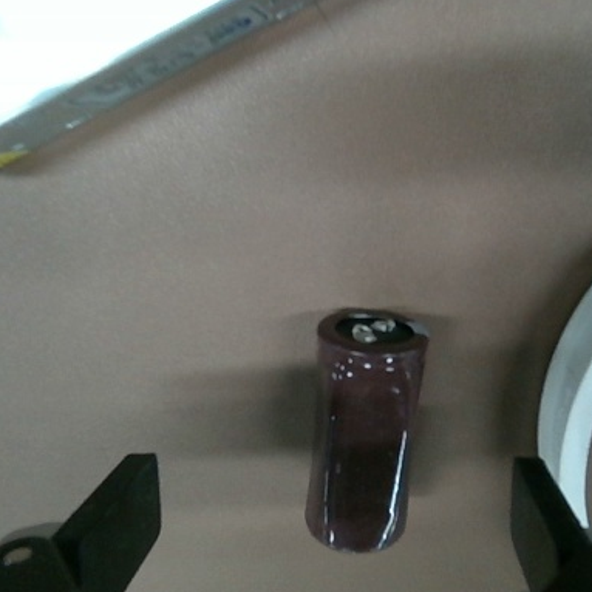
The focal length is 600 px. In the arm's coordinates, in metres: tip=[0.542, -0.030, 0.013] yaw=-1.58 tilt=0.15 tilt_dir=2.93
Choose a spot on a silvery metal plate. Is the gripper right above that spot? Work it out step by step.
Silvery metal plate: at (105, 10)
Where the gripper would land: (335, 489)
Gap right in the picture ≈ -0.040 m
Gap up in the picture ≈ 0.122 m
Picture right, in the arm's axes = (cos(yaw), sin(yaw)) = (cos(-1.58), sin(-1.58)) = (-0.009, -1.000)
Picture up, in the arm's axes = (-sin(yaw), cos(yaw)) = (1.000, -0.009)
Move = gap right × picture right + gap up × picture up = -0.040 × (-0.009, -1.000) + 0.122 × (1.000, -0.009) = (0.122, 0.039) m
Goal = tip + move = (0.542, -0.030) + (0.122, 0.039) = (0.664, 0.009) m
Distance to move = √(0.122² + 0.039²) = 0.128 m
Lined up (within 0.02 m)? 0.128 ≥ 0.02, so no
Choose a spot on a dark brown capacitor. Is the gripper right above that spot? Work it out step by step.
Dark brown capacitor: at (370, 428)
Where the gripper would land: (335, 489)
Gap right in the picture ≈ 0.010 m
Gap up in the picture ≈ 0.021 m
Picture right, in the arm's axes = (cos(yaw), sin(yaw)) = (cos(-1.58), sin(-1.58)) = (-0.009, -1.000)
Picture up, in the arm's axes = (-sin(yaw), cos(yaw)) = (1.000, -0.009)
Move = gap right × picture right + gap up × picture up = 0.010 × (-0.009, -1.000) + 0.021 × (1.000, -0.009) = (0.021, -0.010) m
Goal = tip + move = (0.542, -0.030) + (0.021, -0.010) = (0.563, -0.040) m
Distance to move = √(0.021² + (-0.010)²) = 0.023 m
Lined up (within 0.02 m)? 0.023 ≥ 0.02, so no
